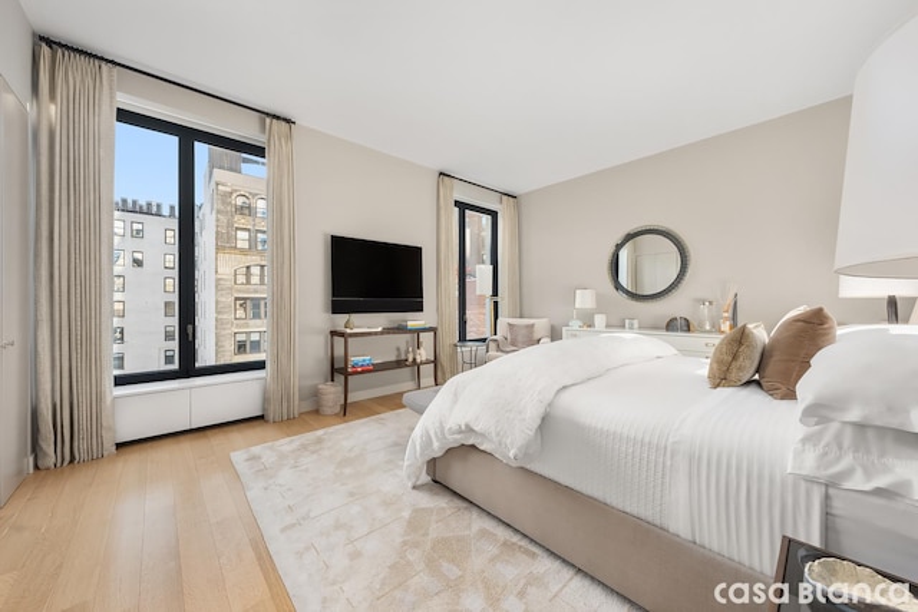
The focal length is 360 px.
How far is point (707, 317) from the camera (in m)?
3.830
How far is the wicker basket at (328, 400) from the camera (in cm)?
349.8
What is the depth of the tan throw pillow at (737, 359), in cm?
158.6
